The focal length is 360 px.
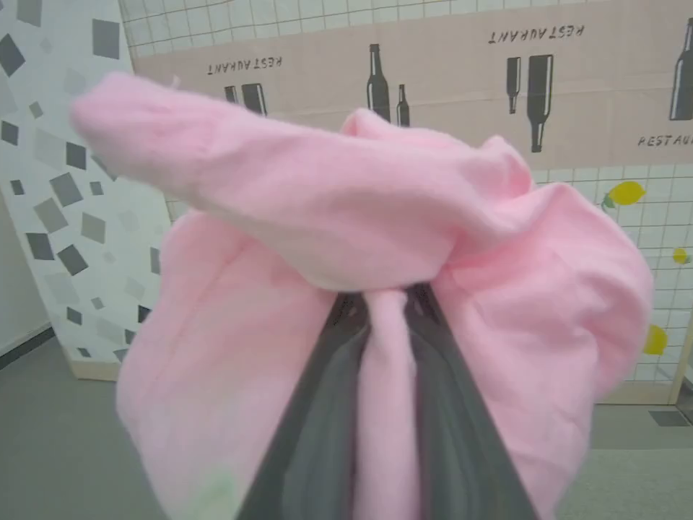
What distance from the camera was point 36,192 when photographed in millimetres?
921

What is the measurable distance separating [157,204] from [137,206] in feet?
0.186

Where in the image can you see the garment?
[524, 289]

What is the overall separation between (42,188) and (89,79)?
32.5 centimetres

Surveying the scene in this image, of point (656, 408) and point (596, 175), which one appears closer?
point (596, 175)

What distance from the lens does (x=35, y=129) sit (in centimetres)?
85.2

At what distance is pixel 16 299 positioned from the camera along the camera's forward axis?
1.340 metres

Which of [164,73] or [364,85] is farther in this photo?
[164,73]

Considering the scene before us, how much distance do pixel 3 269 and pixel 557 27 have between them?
5.879ft

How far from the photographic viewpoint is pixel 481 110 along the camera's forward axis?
2.110 feet

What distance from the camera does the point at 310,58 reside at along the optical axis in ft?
2.207

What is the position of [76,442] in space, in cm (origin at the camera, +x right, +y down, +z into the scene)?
(-69.5, 47.0, 94.8)

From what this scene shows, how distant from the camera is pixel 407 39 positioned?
62.6 cm

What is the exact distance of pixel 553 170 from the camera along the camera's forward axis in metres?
0.653

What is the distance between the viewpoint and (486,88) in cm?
62.9

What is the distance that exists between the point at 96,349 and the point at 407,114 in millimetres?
1105

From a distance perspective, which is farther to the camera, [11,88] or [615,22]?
[11,88]

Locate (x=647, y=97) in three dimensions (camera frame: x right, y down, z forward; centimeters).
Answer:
(53.2, -28.9, 57.5)
